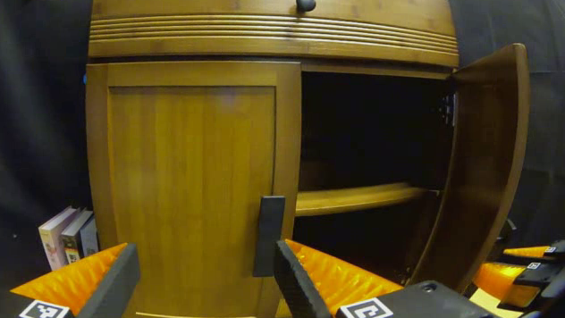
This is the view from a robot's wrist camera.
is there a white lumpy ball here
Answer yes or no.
No.

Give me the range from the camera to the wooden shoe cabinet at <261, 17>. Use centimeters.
31.6 centimetres.

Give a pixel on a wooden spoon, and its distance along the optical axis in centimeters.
I don't see a wooden spoon.

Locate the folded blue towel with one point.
This image doesn't seem to have a folded blue towel in it.

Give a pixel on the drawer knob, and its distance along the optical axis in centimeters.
<304, 2>, 30.4 centimetres

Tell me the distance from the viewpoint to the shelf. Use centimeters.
45.2 centimetres.

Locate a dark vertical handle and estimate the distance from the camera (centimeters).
<270, 236>, 36.3 centimetres

